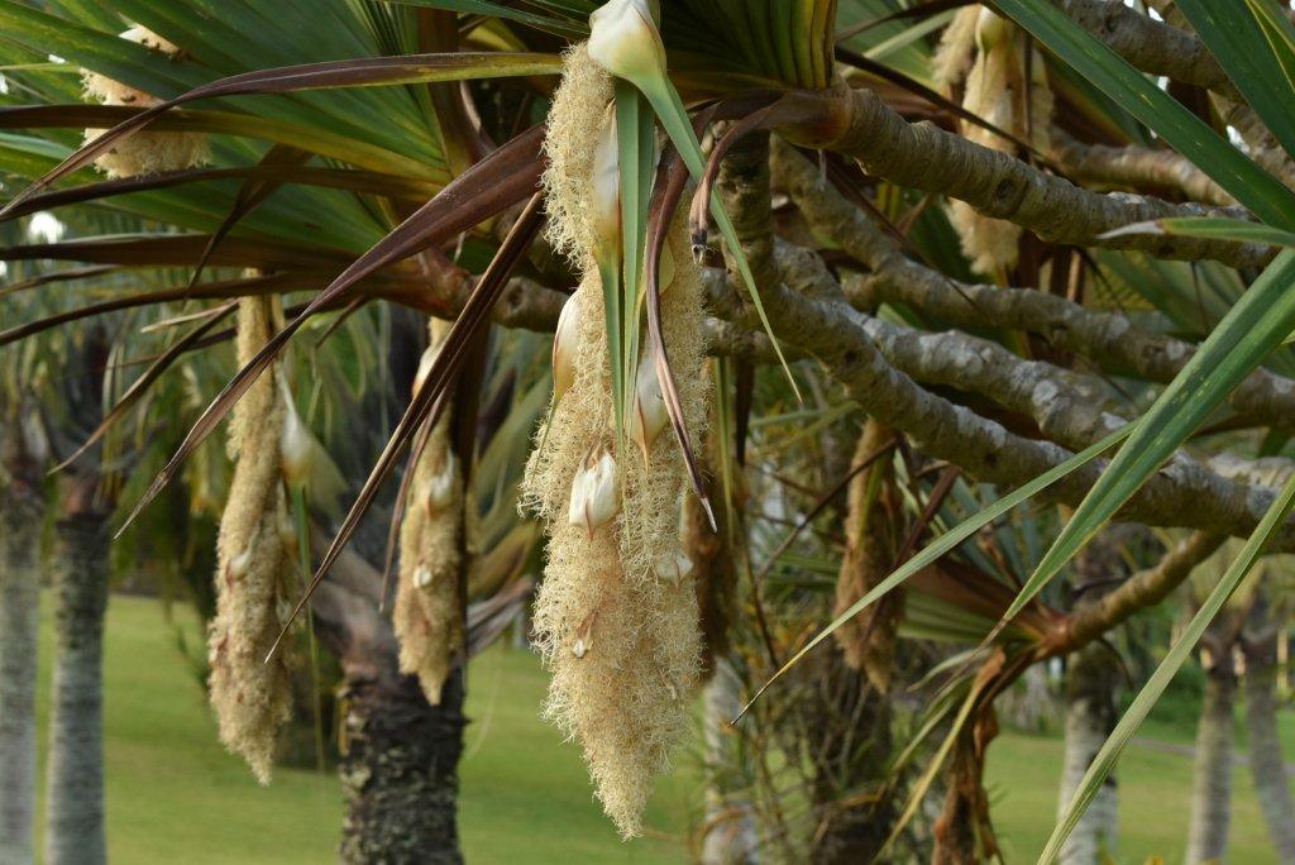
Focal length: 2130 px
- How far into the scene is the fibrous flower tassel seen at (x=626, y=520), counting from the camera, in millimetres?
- The depth is 1240mm.
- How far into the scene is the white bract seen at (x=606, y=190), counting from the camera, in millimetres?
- The depth is 1283mm.
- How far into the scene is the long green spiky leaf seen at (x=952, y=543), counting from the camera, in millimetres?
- The depth is 1305mm.
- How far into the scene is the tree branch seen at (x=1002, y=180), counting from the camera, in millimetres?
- The depth is 1892mm.
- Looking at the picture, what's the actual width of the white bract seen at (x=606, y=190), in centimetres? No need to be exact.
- Somewhere near 2cm.
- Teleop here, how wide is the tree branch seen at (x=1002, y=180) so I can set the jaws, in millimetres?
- About 55mm across.
